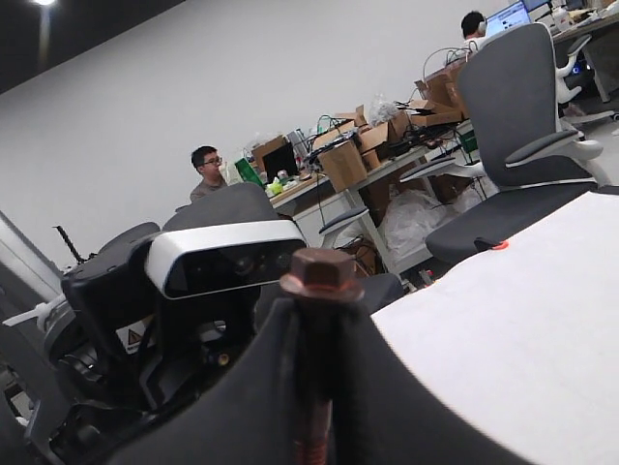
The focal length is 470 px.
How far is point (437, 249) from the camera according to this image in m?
1.761

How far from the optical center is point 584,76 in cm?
333.4

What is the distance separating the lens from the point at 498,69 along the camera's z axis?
5.591 feet

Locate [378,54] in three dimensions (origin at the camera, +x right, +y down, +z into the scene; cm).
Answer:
(48.0, -120.6, 364.4)

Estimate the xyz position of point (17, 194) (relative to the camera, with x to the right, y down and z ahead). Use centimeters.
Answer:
(-225.6, -13.6, 361.4)

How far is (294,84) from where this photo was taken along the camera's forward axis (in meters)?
3.643

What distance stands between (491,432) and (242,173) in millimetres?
3278

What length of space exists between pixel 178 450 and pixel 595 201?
2.517 ft

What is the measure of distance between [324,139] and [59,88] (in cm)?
208.9

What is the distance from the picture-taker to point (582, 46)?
3167mm

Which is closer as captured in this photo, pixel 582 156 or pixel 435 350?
pixel 435 350

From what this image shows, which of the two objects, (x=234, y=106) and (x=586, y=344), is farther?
(x=234, y=106)

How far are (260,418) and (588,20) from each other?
378.9 cm

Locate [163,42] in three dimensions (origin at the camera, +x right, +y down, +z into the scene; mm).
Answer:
(-1135, -1267, 3556)

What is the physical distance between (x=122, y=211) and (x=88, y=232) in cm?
30.7

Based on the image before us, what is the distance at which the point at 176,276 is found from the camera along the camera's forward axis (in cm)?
19.9

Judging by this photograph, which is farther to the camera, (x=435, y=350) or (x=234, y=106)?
(x=234, y=106)

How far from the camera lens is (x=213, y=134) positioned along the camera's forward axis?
3.660m

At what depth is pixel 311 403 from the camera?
10.5 cm

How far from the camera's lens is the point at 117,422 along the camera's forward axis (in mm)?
242

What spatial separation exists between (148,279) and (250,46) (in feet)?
11.887

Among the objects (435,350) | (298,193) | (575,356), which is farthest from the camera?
(298,193)

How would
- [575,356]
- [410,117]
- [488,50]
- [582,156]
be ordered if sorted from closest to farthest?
[575,356] < [582,156] < [488,50] < [410,117]
